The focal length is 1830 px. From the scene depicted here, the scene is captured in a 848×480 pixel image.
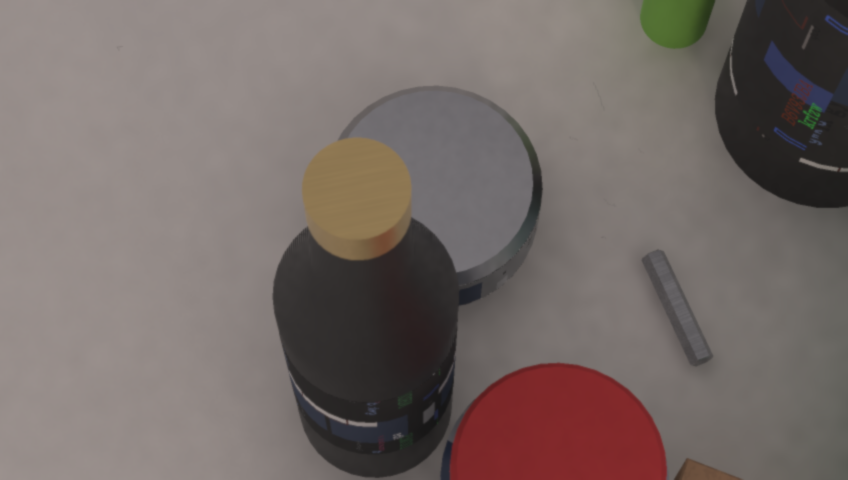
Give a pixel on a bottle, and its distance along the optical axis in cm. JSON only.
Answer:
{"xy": [367, 314], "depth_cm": 55.1}

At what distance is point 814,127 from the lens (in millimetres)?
680

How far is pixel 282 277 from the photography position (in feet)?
1.901

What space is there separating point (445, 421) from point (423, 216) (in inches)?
3.12

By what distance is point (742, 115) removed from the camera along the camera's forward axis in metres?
0.720

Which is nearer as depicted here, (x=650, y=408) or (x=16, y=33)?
(x=650, y=408)

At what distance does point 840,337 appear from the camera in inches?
28.67

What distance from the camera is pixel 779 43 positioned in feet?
2.144

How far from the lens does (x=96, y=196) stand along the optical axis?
748 millimetres

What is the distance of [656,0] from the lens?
2.435 ft

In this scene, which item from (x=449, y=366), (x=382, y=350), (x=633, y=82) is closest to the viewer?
(x=382, y=350)

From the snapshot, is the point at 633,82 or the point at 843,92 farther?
the point at 633,82

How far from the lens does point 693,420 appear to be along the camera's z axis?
71.7 centimetres

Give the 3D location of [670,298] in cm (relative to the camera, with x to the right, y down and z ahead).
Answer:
(9.7, 2.3, 72.4)

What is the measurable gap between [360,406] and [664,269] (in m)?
0.175

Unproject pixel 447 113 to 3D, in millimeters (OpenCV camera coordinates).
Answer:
(9, -50, 722)

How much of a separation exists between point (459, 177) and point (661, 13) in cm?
11.2
